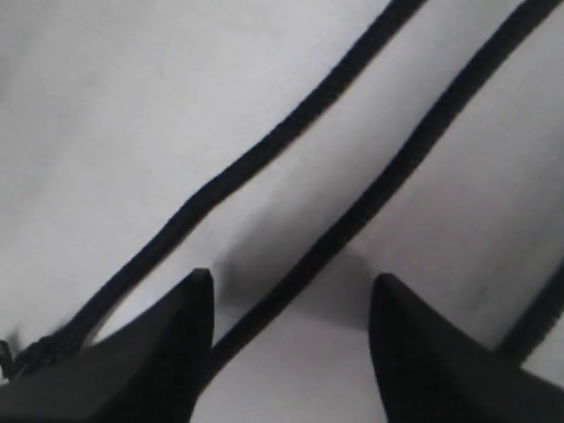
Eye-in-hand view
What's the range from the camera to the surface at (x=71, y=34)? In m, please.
Around 0.128 m.
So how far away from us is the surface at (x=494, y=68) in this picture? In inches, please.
Maybe 4.4 in.
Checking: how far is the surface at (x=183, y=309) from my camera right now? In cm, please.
Its depth is about 9.2 cm.
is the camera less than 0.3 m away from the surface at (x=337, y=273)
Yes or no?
Yes.
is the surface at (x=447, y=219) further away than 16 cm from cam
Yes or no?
No.
